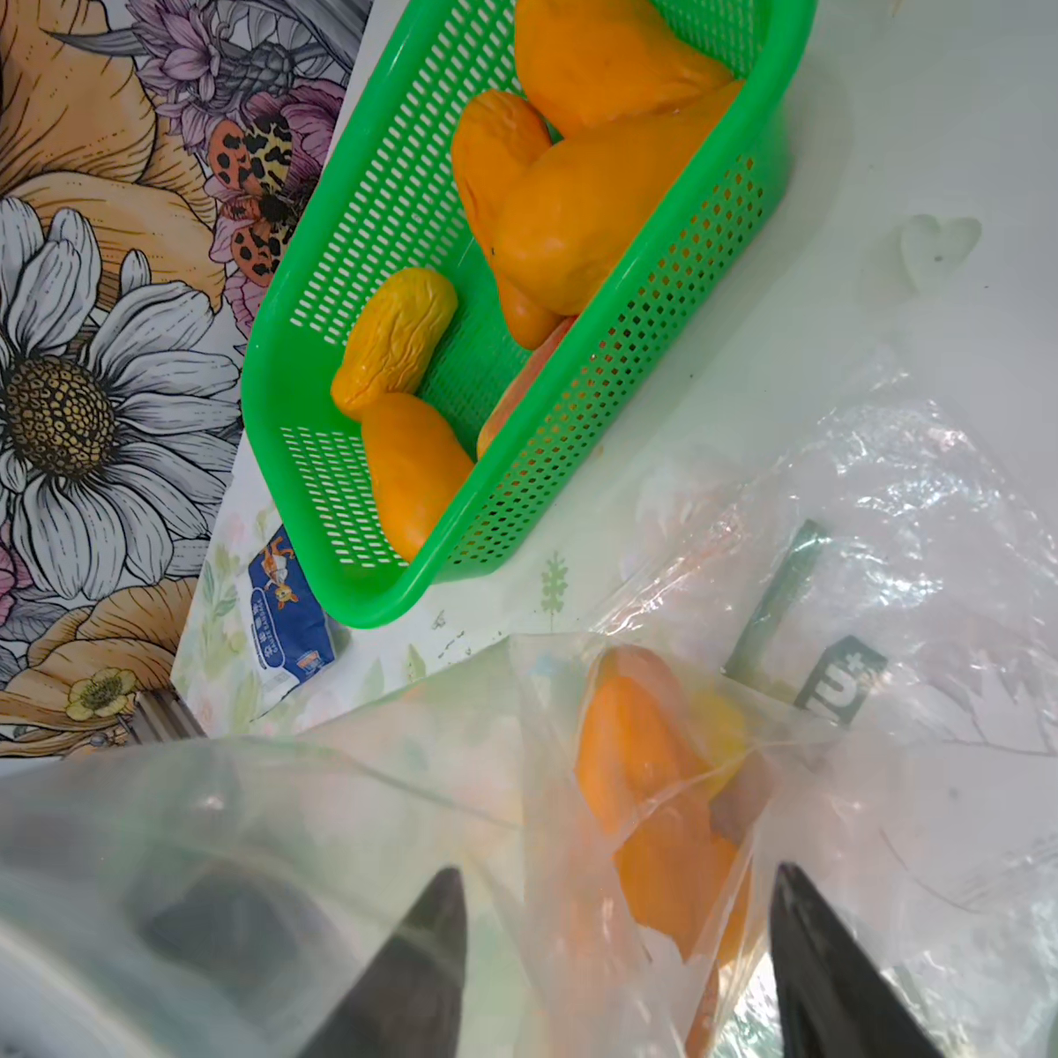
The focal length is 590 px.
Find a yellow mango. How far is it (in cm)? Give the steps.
Position in the image: (406, 314)
Edge pixels: (354, 420), (429, 269)
Size in the image = √((429 - 354)² + (420 - 269)²) = 169 px
Actual size ≈ 11.5 cm
Depth = focal length · actual size / size in the image = 590 · 11.5 / 169 = 40.1 cm
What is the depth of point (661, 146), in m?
0.28
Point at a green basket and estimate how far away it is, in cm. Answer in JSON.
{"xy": [383, 218], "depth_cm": 41.1}
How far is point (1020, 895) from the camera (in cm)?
23.5
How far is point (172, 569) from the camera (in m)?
0.66
